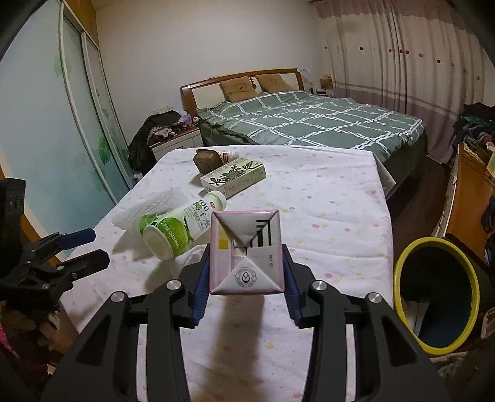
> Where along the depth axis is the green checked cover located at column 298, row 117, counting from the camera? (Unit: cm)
145.2 cm
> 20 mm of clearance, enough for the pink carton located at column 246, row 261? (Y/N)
N
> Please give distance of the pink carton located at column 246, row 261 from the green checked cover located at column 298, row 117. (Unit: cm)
160.6 cm
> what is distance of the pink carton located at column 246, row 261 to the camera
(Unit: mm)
99 mm
